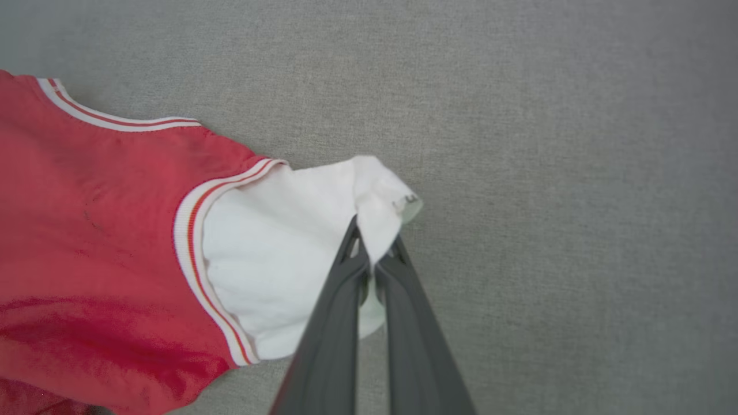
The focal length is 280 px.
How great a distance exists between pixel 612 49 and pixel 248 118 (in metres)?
0.28

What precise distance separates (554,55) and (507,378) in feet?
0.73

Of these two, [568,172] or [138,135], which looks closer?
[568,172]

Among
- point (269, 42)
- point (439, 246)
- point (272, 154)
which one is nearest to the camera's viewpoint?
point (439, 246)

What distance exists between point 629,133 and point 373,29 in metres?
0.20

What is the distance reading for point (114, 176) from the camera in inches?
7.55

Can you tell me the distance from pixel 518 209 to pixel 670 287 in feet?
0.32

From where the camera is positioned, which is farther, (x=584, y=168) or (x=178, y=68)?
(x=178, y=68)

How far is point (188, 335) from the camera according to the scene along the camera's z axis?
17.7cm

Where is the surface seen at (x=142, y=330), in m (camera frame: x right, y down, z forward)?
(-0.149, 0.084, 0.180)

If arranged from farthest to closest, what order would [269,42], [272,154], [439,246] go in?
[269,42] > [272,154] > [439,246]

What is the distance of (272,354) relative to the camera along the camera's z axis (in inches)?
6.42

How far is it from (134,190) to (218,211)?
0.09 m

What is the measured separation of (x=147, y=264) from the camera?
0.18 meters

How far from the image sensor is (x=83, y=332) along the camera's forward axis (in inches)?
7.17

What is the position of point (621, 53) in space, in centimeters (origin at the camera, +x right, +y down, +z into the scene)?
(18.9, -11.2, 19.9)

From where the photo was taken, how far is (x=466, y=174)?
0.18 metres

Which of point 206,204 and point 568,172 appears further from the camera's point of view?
point 568,172

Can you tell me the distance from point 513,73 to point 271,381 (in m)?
0.27

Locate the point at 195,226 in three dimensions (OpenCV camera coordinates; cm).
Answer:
(-9.3, 1.2, 15.0)

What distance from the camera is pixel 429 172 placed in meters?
0.19

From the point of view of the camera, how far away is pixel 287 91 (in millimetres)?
217

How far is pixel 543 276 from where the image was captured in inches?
6.47
